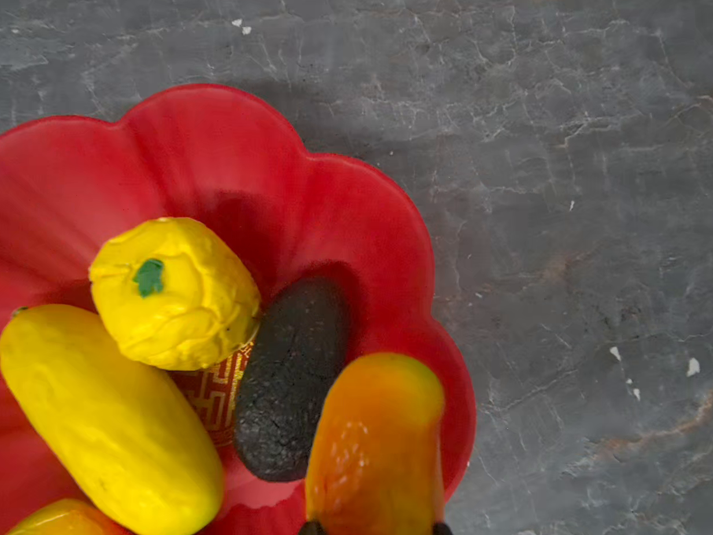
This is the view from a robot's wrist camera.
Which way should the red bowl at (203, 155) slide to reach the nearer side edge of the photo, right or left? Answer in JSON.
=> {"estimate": "left"}
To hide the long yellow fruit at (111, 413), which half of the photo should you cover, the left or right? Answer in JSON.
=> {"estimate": "left"}
